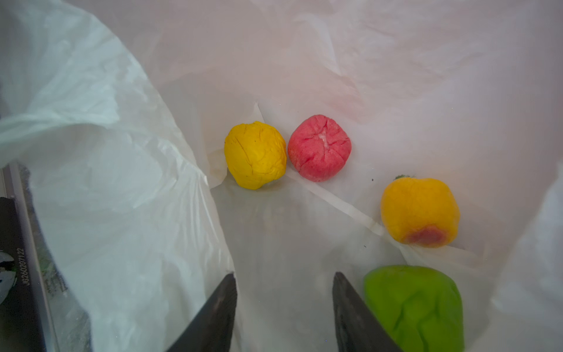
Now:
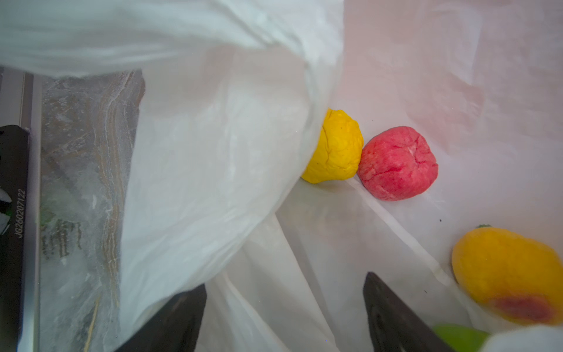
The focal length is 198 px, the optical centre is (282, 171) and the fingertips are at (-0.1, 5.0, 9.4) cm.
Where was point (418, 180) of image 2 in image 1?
[331, 161]
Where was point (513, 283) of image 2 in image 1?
[412, 221]
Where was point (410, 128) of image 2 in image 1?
[319, 116]
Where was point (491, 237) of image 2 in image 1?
[396, 188]
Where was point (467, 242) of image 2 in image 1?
[387, 196]
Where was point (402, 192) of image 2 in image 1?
[323, 174]
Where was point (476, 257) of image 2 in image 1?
[390, 208]
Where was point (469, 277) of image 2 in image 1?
[389, 225]
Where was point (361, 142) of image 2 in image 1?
[282, 143]
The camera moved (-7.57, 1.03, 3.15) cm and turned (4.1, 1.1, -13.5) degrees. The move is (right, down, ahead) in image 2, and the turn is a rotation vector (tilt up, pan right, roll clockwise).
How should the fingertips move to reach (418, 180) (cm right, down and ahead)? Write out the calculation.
Same point in image 1: (331, 161)
Lens distortion: small
With the camera's turn undone = (331, 161) rotated by (-4.1, -1.1, 13.5) degrees = (326, 186)
Shift in x = 326 - 418 = -92 px
Pixels from centre = 326 - 282 = 44 px
Depth = (focal length * move right - pixels from centre * move ahead) / shift = (198 * (-7.57) - 44 * 3.15) / (-92) = (-1498.86 - 138.6) / (-92) = -1637.46 / (-92) = 17.8 cm
Right of the camera = (x - centre x) * depth / focal length = (418 - 282) * 17.8 / 198 = 12.2 cm
Down from the camera = (y - centre y) * depth / focal length = (180 - 171) * 17.8 / 198 = 0.8 cm
Offset = (right, down, depth) - fingertips = (12.2, 0.8, 17.8) - (-0.1, 5.0, 9.4) = (12.3, -4.2, 8.4) cm
If I closed now, would that point be between the fingertips? no
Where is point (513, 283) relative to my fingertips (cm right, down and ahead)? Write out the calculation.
Same point in image 1: (412, 221)
Lens distortion: small
With the camera's turn undone = (412, 221) rotated by (-4.1, -1.1, 13.5) degrees = (393, 265)
Shift in x = 393 - 513 = -120 px
Pixels from centre = 393 - 282 = 111 px
Depth = (focal length * move right - pixels from centre * move ahead) / shift = (198 * (-7.57) - 111 * 3.15) / (-120) = (-1498.86 - 349.65) / (-120) = -1848.51 / (-120) = 15.4 cm
Right of the camera ~ 18.0 cm
Down from the camera ~ 8.2 cm
Offset = (right, down, depth) - fingertips = (18.0, 8.2, 15.4) - (-0.1, 5.0, 9.4) = (18.1, 3.2, 6.0) cm
If I closed now, would that point be between the fingertips? no
